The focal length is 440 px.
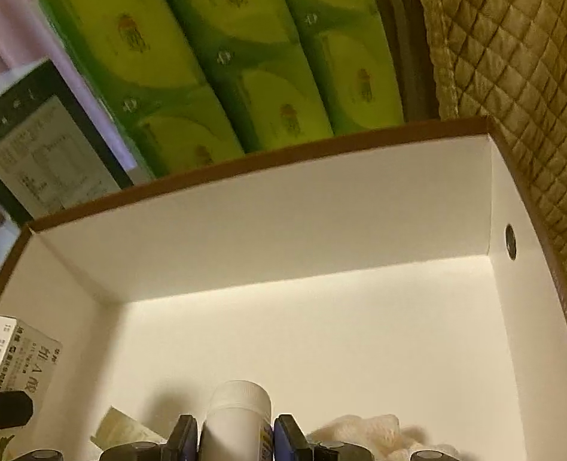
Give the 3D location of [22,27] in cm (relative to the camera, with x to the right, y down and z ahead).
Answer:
(-76.5, -67.6, 112.0)

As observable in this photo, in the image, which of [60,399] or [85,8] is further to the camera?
[60,399]

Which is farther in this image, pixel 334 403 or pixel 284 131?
pixel 284 131

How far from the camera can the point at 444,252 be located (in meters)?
0.31

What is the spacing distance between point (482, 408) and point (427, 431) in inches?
1.48

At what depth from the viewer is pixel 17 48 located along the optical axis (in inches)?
44.99

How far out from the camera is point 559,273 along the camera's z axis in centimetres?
16.2

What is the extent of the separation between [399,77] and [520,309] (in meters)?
0.31

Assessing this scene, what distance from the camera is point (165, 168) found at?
1.220ft

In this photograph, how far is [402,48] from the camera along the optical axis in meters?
0.44

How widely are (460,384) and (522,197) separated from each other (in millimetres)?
122

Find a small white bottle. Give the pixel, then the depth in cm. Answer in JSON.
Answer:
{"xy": [237, 449], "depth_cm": 11.7}

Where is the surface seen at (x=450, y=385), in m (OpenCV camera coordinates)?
(0.105, 0.091, 0.252)

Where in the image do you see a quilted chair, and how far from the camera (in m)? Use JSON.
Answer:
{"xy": [548, 54], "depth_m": 0.414}

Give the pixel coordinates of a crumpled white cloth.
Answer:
(362,431)

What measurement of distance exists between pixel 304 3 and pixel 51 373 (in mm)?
329

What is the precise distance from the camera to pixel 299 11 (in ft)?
1.12

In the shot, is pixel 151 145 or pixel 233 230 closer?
pixel 233 230

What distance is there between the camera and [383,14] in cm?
42.6

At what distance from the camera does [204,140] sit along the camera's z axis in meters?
0.37
